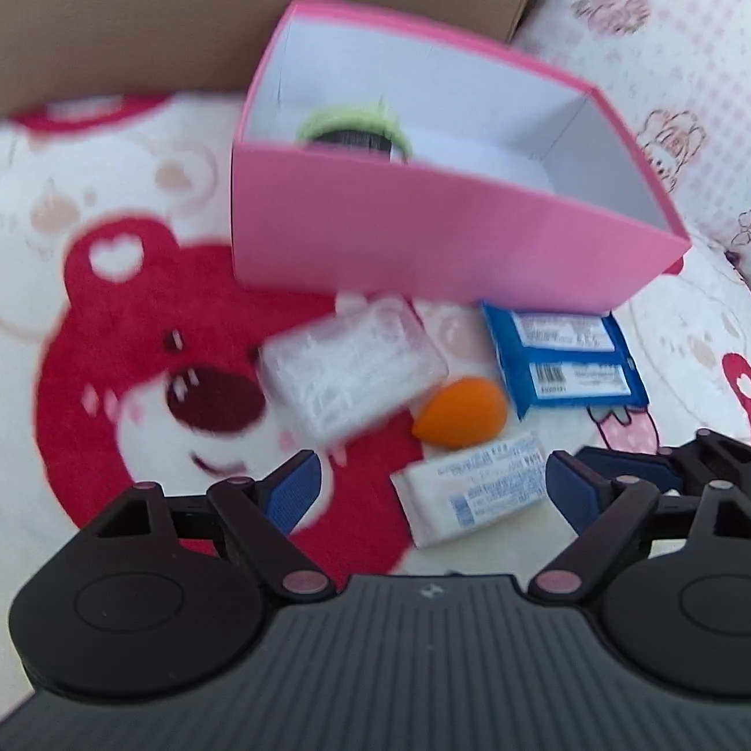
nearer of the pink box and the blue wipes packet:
the pink box
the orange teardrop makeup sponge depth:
23.2 cm
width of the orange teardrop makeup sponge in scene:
3.6 cm
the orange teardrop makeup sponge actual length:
5.5 cm
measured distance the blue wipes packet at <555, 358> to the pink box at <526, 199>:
11.6 cm
